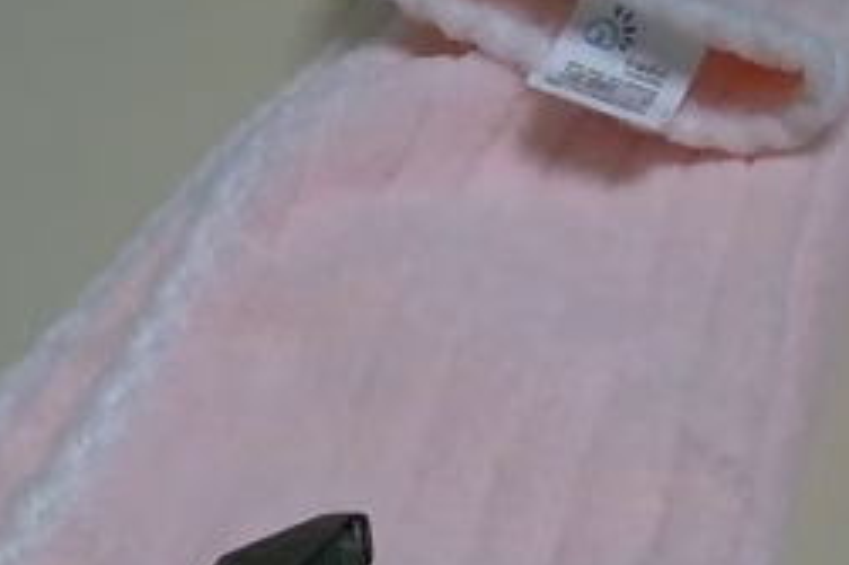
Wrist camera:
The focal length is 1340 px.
Edge to edge, the white tag spans 27 mm.
The white tag has a depth from the camera of 245 mm.
